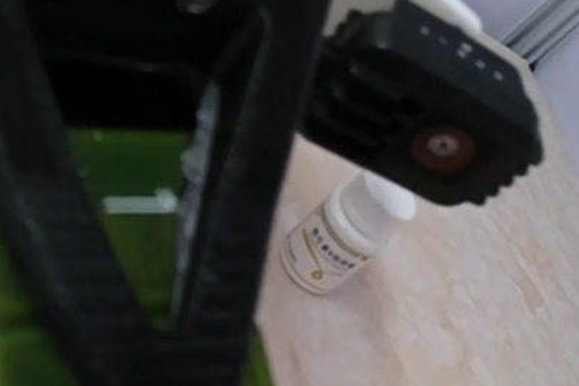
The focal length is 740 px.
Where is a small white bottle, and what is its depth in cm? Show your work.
Pixel: (347, 228)
Endpoints: (320, 205), (371, 256)
Size in the image = √((371 − 320)² + (256 − 205)²) = 72 px
Physical size ≈ 3.1 cm
Distance from the camera = focal length × physical size ÷ size in the image = 740 × 3.1 ÷ 72 = 31.9 cm
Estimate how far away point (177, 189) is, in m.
0.108
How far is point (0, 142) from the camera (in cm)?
8.5
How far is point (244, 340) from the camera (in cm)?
9.6
